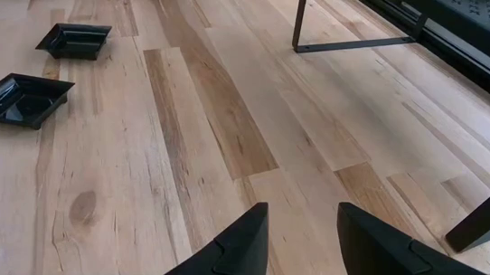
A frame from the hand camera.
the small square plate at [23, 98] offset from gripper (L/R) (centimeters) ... left 25.4
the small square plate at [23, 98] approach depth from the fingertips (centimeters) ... 18.2
